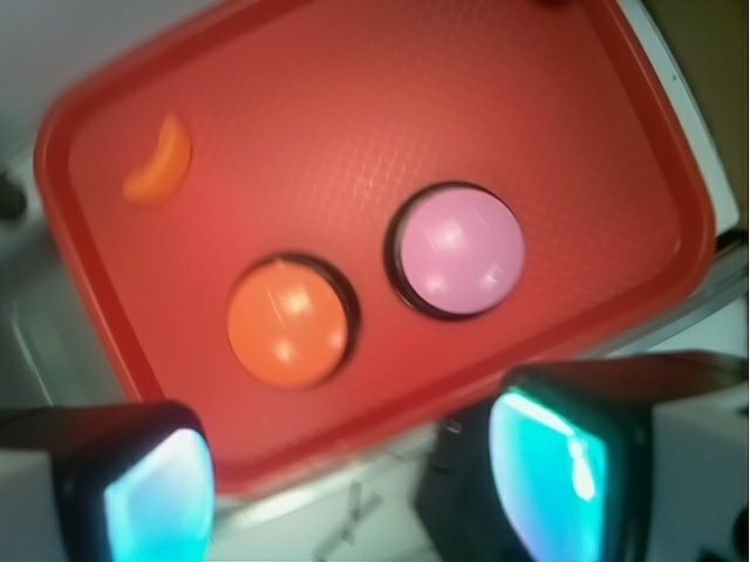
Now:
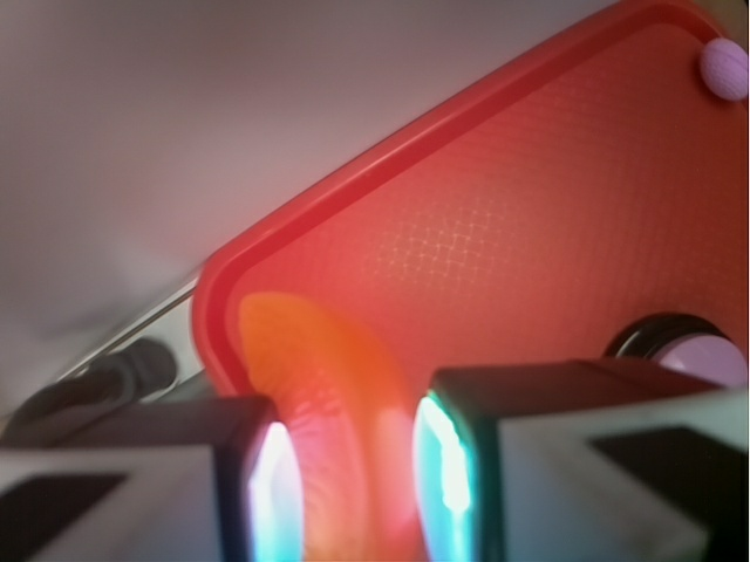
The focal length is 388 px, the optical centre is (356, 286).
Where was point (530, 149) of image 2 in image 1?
[371, 17]
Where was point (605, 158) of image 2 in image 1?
[436, 34]
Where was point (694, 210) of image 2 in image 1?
[512, 91]
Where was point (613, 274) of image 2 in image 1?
[426, 135]
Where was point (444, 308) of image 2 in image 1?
[274, 143]
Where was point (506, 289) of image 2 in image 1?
[330, 134]
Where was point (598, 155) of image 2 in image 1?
[430, 30]
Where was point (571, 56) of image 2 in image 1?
out of view
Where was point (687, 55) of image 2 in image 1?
out of view
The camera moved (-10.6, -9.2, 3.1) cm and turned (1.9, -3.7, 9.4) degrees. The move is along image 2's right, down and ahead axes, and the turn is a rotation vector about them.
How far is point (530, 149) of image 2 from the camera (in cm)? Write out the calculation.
Same point in image 1: (371, 17)
Lens distortion: too large to triangulate
Depth ≈ 22.4 cm
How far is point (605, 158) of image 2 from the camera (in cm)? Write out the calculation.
Same point in image 1: (436, 34)
Lens distortion: too large to triangulate
Depth ≈ 22.0 cm
